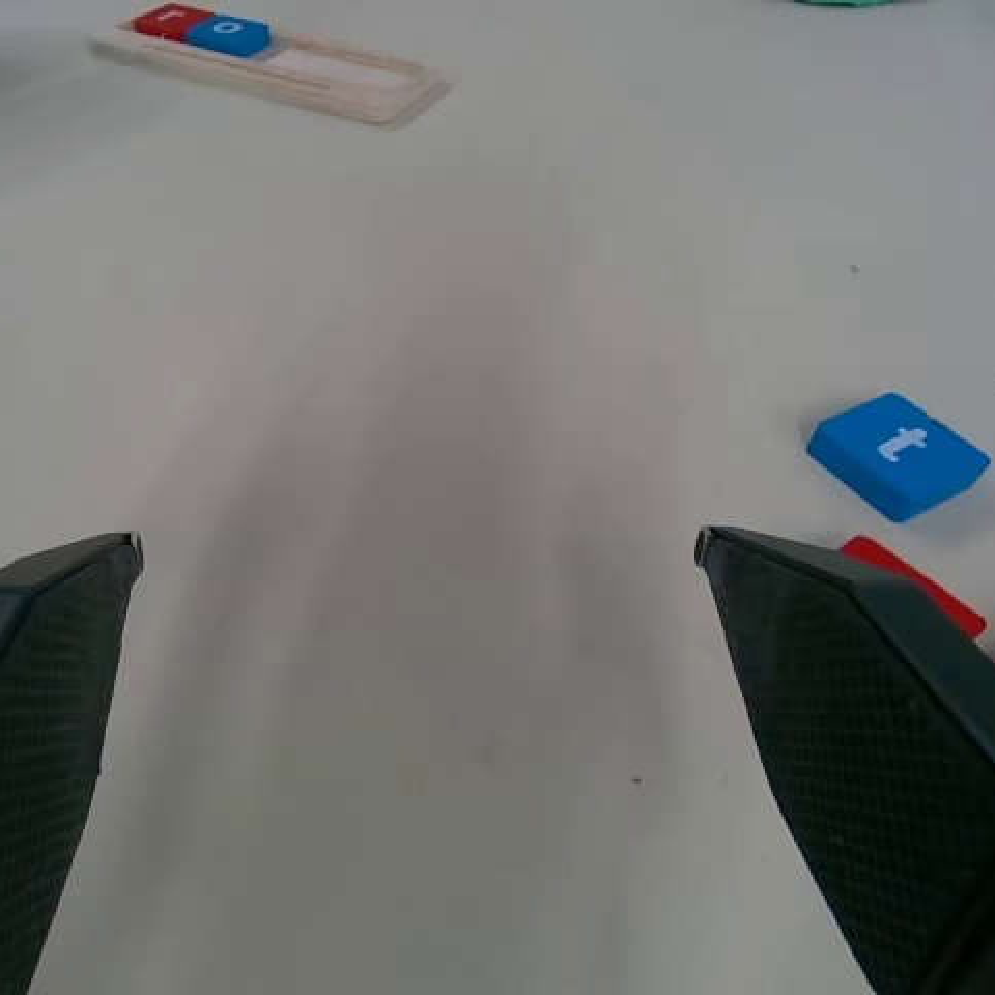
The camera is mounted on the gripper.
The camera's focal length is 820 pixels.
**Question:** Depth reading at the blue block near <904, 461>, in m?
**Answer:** 0.203

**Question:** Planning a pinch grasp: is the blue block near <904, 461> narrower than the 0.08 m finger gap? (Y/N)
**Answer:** Y

